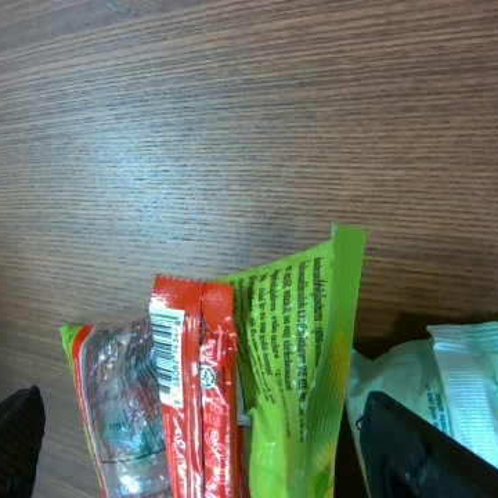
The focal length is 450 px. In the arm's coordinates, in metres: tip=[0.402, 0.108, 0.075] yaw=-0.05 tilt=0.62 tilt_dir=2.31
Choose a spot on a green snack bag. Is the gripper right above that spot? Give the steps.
Green snack bag: pixel (293, 292)
Where the gripper would land: (262, 368)
Offset right in the image ≈ 0.008 m
Offset up in the image ≈ 0.022 m
Image right, in the arm's axes = (cos(yaw), sin(yaw)) = (cos(-0.05), sin(-0.05)) = (0.999, -0.050)
Image up, in the arm's axes = (-sin(yaw), cos(yaw)) = (0.050, 0.999)
Move = offset right * image right + offset up * image up = 0.008 * (0.999, -0.050) + 0.022 * (0.050, 0.999) = (0.009, 0.022) m
New position = tip + move = (0.402, 0.108) + (0.009, 0.022) = (0.411, 0.130) m
Length of the move = sqrt(0.009^2 + 0.022^2) = 0.024 m
Lined up (within 0.02 m)? 0.024 >= 0.02, so no
